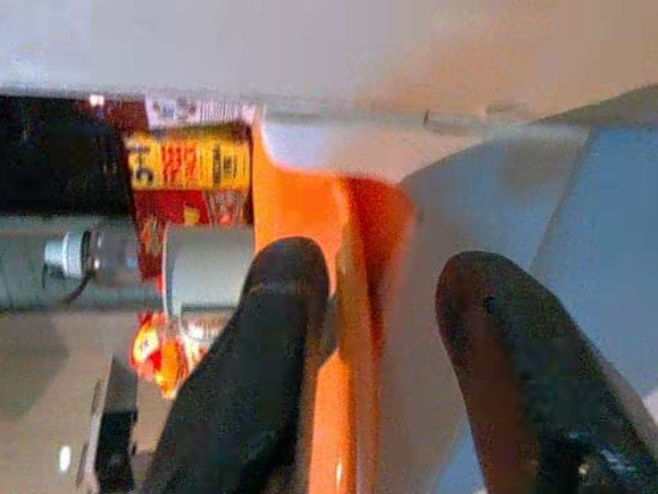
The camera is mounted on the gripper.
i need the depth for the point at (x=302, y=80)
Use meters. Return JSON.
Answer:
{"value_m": 0.089}
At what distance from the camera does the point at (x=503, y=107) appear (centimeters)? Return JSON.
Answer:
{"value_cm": 10.0}
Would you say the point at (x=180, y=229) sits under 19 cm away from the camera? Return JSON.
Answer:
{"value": false}
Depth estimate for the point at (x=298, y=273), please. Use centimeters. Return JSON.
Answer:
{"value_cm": 8.7}
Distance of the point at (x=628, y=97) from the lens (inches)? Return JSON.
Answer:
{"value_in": 4.1}
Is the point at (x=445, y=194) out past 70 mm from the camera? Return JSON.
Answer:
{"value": true}
